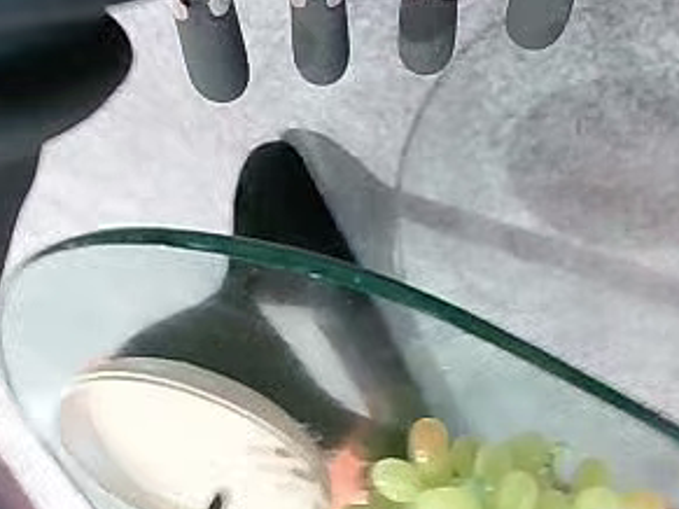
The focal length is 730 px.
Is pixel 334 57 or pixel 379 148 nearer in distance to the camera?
pixel 334 57

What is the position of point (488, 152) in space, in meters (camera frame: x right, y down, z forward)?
(0.158, -0.107, 0.766)

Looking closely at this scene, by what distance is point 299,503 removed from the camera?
488 millimetres

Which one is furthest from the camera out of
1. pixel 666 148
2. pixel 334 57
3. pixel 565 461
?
pixel 666 148

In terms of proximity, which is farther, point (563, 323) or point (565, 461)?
point (563, 323)

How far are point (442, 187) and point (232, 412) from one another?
45.9cm

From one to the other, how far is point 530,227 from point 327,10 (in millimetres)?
705

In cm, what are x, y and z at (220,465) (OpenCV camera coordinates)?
(-7.7, 13.8, 49.0)

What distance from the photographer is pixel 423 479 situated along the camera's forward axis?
395 millimetres

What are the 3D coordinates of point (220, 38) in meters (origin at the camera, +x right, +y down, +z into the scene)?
(-0.023, -0.042, 0.144)

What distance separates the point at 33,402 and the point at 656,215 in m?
0.613

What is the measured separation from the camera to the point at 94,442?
0.526 m

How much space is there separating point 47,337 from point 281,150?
40.9 centimetres

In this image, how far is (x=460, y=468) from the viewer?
1.289 ft

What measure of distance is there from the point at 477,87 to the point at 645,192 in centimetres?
20.5

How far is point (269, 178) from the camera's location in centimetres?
82.1

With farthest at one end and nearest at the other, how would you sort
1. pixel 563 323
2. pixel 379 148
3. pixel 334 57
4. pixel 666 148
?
1. pixel 563 323
2. pixel 379 148
3. pixel 666 148
4. pixel 334 57

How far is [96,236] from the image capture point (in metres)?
0.421

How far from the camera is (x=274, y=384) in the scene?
0.439 m

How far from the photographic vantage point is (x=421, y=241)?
2.951 feet

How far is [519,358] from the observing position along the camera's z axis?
1.182ft

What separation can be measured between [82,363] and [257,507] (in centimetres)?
15.5
